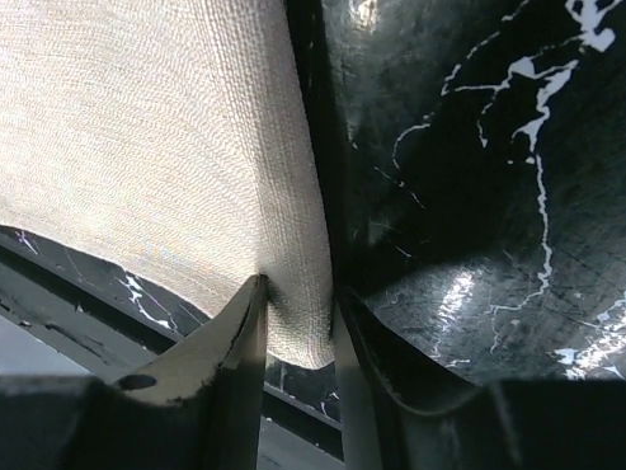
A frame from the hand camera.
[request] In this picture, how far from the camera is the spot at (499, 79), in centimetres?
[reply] 8.3 centimetres
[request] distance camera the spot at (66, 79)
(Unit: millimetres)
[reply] 135 millimetres
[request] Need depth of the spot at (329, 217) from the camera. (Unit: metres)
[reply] 0.129 metres
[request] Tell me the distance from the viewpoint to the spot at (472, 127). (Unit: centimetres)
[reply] 9.1 centimetres
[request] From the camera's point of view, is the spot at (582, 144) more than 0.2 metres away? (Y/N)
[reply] N
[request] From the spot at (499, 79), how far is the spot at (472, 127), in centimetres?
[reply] 1.1 centimetres
